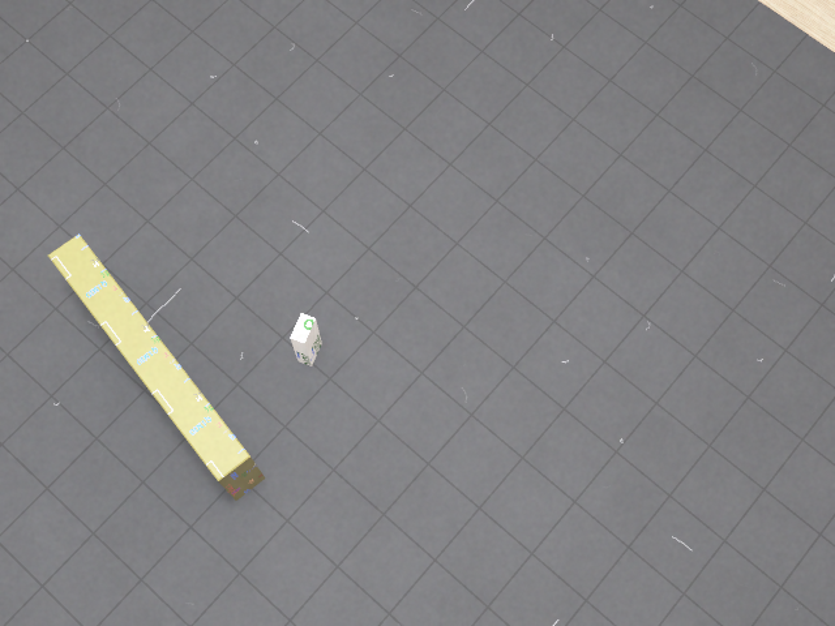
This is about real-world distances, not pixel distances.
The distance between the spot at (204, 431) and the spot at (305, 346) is 3 inches.
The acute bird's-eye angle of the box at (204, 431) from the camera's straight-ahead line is 40°.
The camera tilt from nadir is 19°.
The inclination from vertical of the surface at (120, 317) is 90°.
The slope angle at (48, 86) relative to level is 0°.
